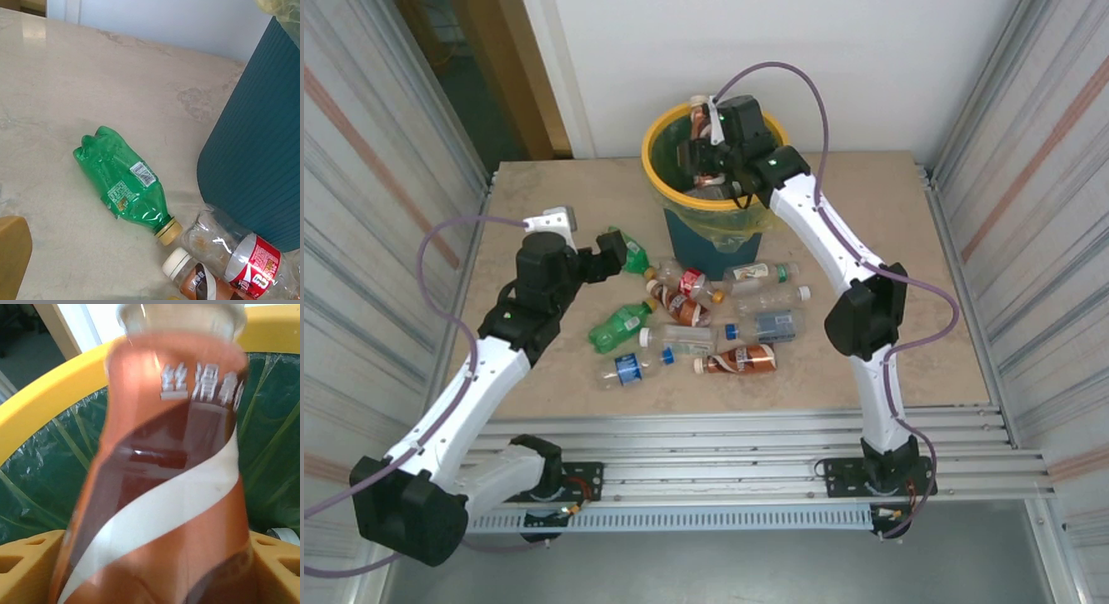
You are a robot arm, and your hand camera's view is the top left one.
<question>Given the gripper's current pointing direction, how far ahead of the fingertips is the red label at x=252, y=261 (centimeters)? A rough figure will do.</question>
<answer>Around 14cm to go.</answer>
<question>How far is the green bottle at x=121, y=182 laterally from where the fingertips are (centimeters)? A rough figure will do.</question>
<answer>6cm left, approximately.</answer>
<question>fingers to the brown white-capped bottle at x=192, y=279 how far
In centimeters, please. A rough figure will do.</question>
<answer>Approximately 24cm.</answer>
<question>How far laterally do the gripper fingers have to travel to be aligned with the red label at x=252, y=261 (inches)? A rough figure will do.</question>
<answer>Best guess: 3in right.</answer>
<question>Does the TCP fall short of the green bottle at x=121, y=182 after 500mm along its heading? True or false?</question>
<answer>False</answer>
